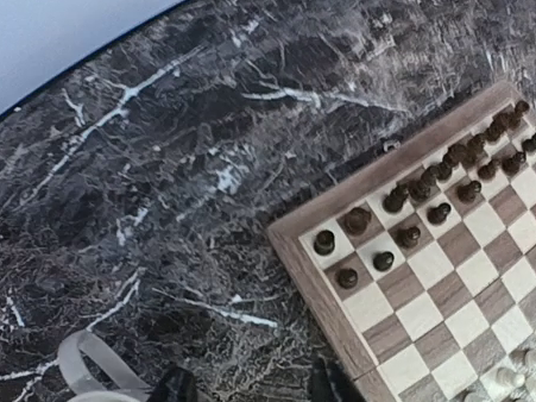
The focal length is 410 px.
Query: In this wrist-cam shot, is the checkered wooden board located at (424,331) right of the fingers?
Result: Yep
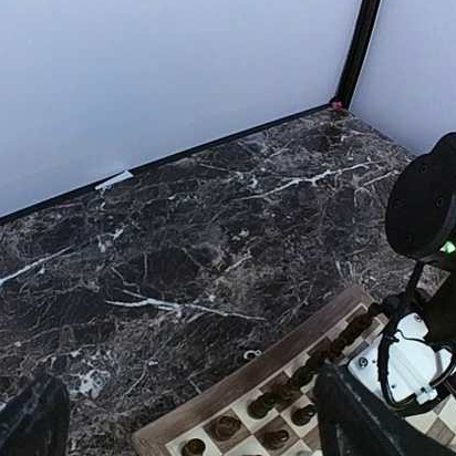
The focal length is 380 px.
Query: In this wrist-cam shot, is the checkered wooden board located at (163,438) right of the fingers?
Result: Nope
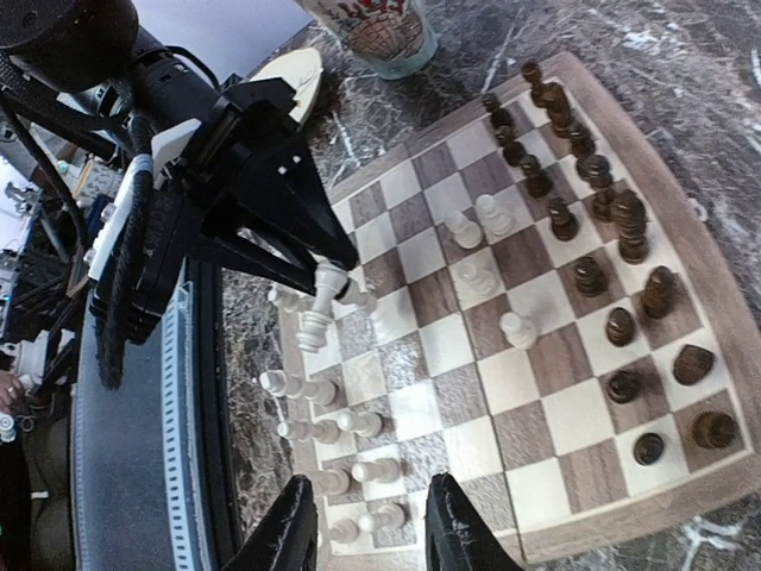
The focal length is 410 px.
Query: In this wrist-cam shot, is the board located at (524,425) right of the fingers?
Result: Yep
